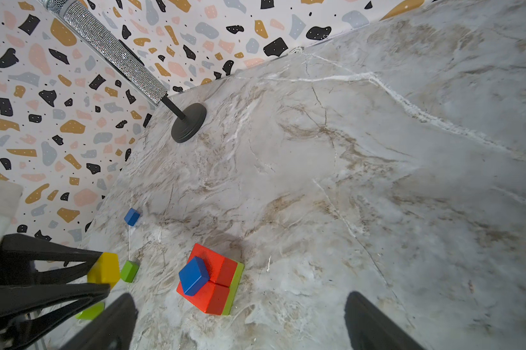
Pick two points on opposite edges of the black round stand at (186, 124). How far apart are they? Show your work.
Physical span ≈ 11.1 cm
Opposite edges: (174, 140), (202, 105)
Span in pixels = √((202 − 174)² + (140 − 105)²) = 45 px
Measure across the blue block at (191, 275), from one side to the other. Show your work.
Physical span ≈ 3.2 cm
Opposite edges: (183, 267), (202, 286)
Span in pixels = √((202 − 183)² + (286 − 267)²) = 27 px
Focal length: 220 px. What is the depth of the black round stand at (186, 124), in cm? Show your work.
Distance = focal length × physical span / span in pixels = 220 × 11.1 / 45 = 54.3 cm
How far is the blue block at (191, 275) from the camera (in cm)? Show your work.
Distance = focal length × physical span / span in pixels = 220 × 3.2 / 27 = 26.1 cm
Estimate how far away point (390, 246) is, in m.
0.208
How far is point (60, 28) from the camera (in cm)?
63.2
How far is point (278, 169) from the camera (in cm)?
33.2
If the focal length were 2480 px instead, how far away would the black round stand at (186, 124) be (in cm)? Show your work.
Distance = focal length × physical span / span in pixels = 2480 × 11.1 / 45 = 611.7 cm
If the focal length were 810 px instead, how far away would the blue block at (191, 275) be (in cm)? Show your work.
Distance = focal length × physical span / span in pixels = 810 × 3.2 / 27 = 96.0 cm
